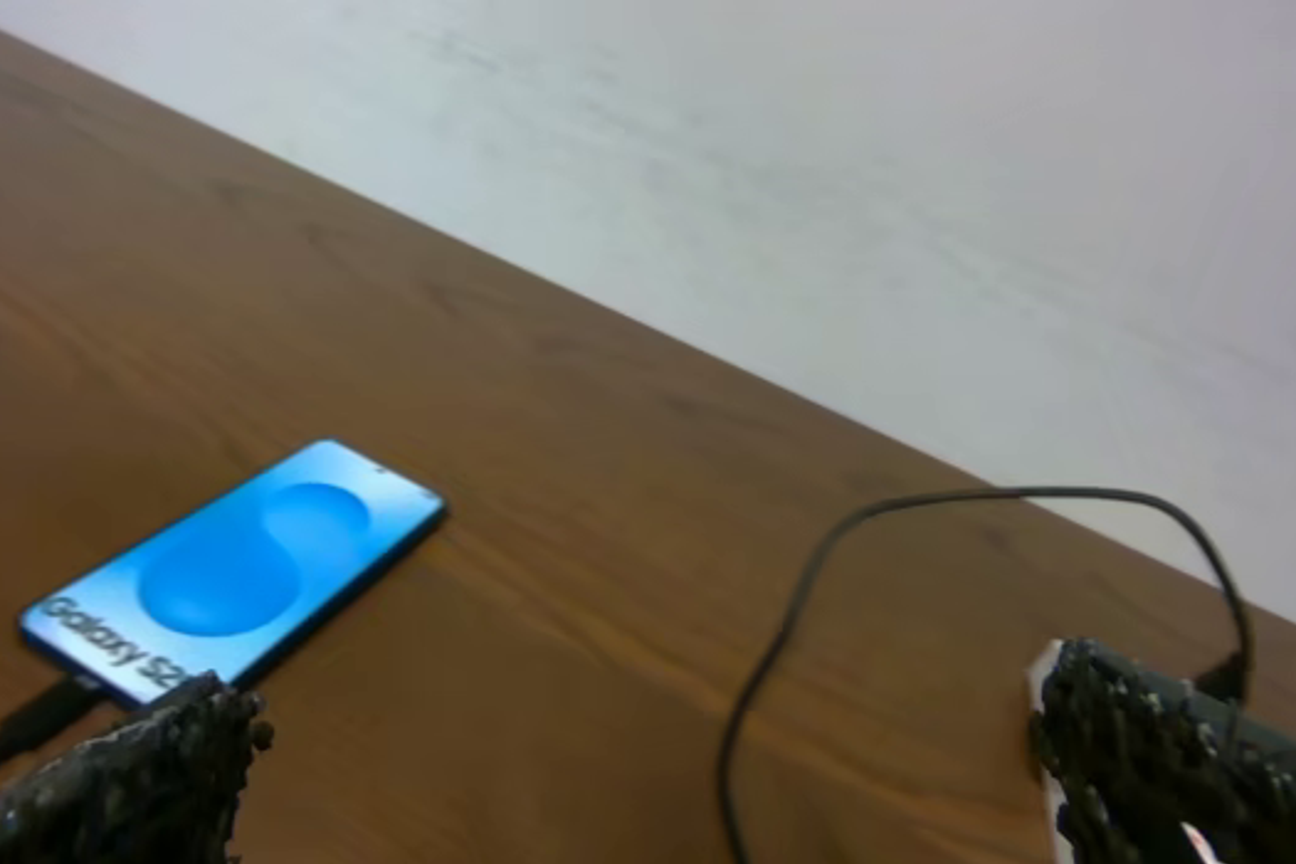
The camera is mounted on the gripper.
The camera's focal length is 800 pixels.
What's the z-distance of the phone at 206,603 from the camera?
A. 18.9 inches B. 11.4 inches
B. 11.4 inches
